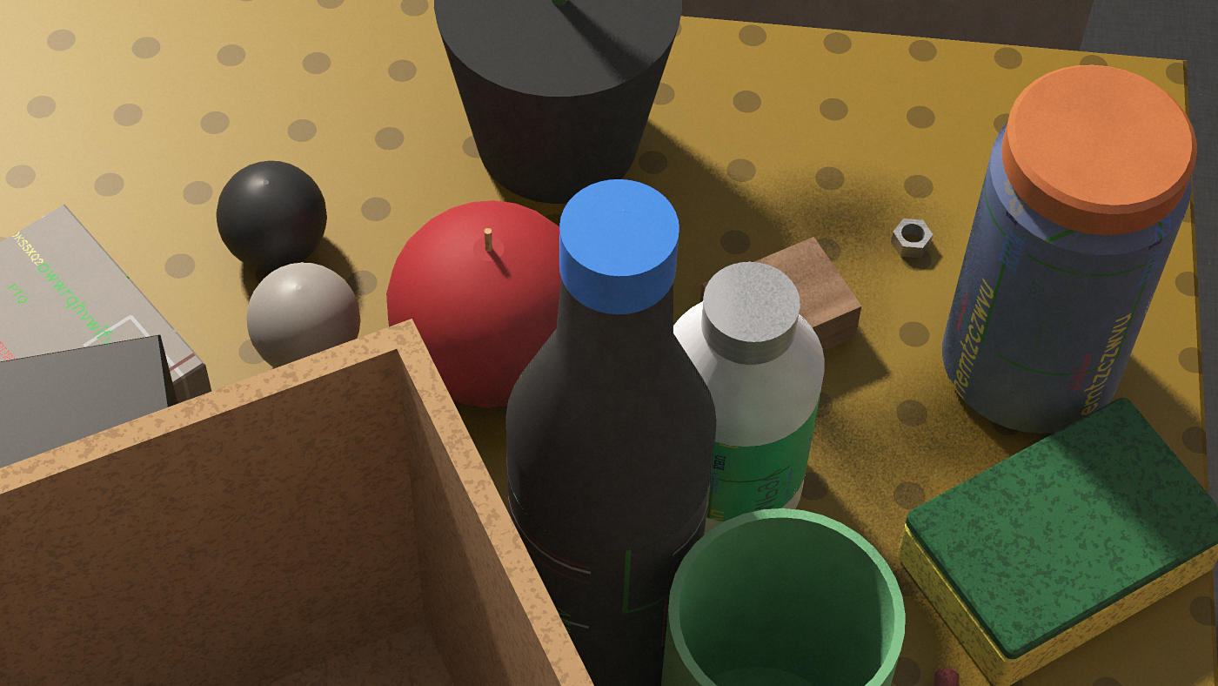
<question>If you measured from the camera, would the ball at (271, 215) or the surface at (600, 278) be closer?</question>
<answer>the surface at (600, 278)</answer>
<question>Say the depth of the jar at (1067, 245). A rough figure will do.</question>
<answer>around 72 cm</answer>
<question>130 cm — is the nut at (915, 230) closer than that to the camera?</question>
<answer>yes</answer>
